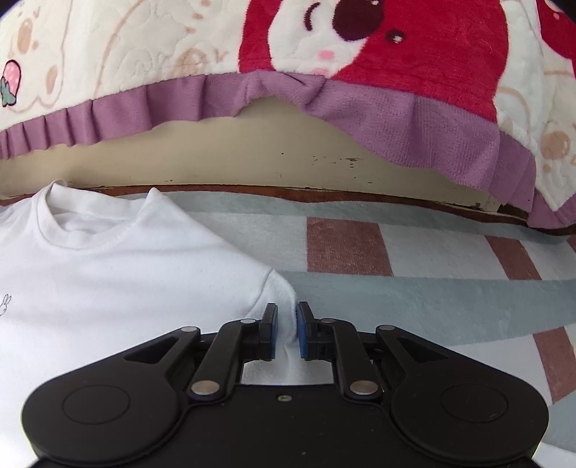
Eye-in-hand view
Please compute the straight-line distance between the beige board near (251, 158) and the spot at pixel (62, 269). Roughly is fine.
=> Roughly 21 cm.
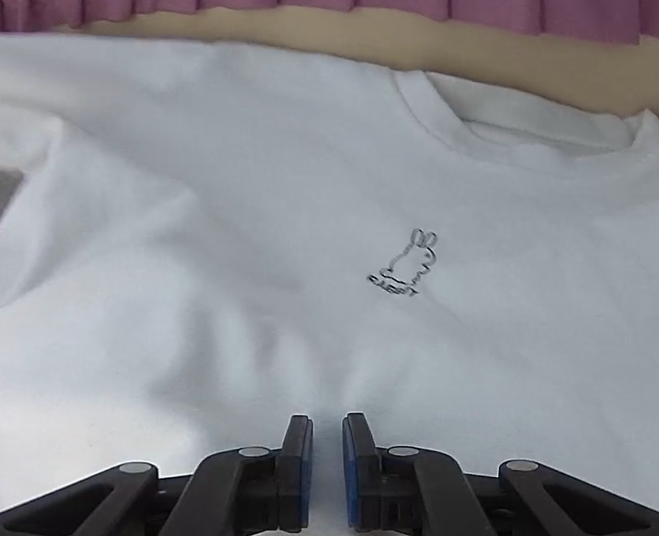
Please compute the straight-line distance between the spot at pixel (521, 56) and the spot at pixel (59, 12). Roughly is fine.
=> Roughly 38 cm.
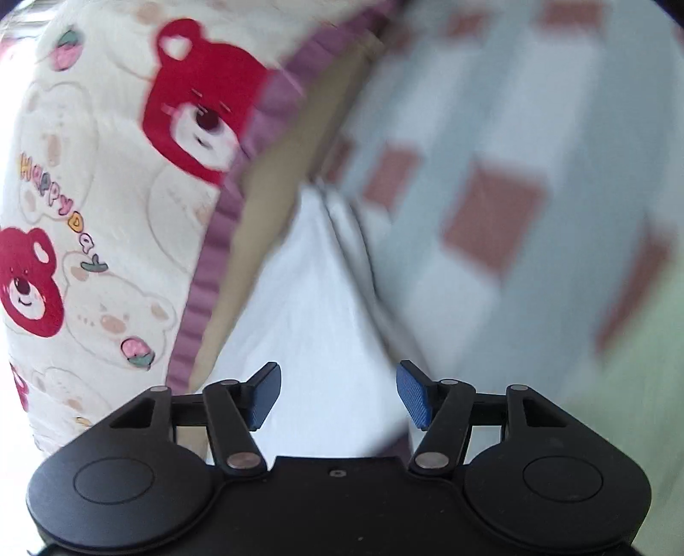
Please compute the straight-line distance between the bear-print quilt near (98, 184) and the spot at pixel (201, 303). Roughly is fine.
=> Roughly 26 cm.
